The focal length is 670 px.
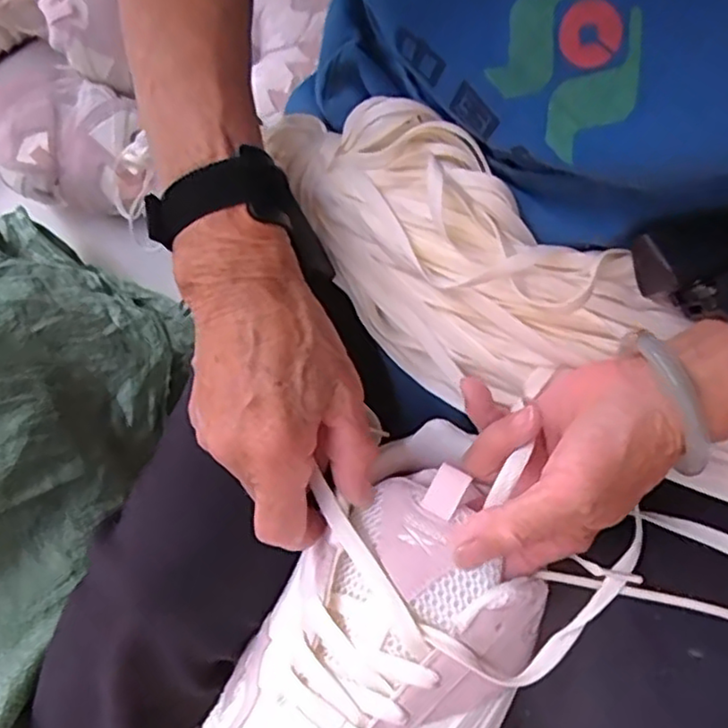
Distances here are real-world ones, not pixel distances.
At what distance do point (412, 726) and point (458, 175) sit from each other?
0.818 feet

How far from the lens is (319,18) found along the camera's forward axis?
2.665ft

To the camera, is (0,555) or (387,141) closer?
(387,141)

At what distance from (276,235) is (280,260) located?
0.011 m

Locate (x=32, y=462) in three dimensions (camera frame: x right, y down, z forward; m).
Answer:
(-0.258, 0.077, 0.522)

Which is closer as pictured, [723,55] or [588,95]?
[723,55]

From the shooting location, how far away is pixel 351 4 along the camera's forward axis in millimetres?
435

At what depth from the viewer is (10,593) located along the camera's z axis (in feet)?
1.556

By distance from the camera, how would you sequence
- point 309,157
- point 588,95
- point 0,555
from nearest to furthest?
1. point 588,95
2. point 309,157
3. point 0,555

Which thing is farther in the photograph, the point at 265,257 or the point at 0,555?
the point at 0,555

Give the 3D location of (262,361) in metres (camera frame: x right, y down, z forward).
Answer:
(-0.043, -0.001, 0.281)

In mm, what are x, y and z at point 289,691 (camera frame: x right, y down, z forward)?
(-31, 138, 282)

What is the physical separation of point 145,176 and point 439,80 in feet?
1.884

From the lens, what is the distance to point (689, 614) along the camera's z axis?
27.8 centimetres

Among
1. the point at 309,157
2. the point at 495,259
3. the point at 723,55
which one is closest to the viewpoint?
the point at 723,55

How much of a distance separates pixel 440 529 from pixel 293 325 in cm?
11.0

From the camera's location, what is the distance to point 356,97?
0.414 metres

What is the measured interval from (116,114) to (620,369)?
0.732 m

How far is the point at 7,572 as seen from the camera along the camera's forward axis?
48.2 centimetres

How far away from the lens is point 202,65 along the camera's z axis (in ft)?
0.967

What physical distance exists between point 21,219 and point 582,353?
2.313ft

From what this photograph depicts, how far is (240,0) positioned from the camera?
1.048 ft

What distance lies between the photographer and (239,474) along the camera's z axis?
287 millimetres
